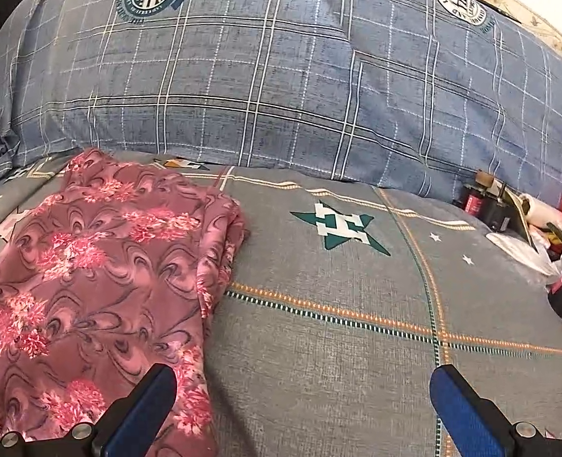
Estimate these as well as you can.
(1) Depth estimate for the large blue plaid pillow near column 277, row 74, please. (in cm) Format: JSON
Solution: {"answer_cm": 45.4}
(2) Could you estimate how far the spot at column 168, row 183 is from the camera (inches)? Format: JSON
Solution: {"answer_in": 11.5}
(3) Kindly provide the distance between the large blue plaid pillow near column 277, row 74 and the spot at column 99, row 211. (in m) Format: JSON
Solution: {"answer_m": 0.348}
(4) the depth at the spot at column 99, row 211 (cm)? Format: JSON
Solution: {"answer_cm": 25.4}
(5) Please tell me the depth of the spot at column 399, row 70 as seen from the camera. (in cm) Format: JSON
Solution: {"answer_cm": 44.3}
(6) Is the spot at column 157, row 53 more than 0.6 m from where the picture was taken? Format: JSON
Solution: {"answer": false}
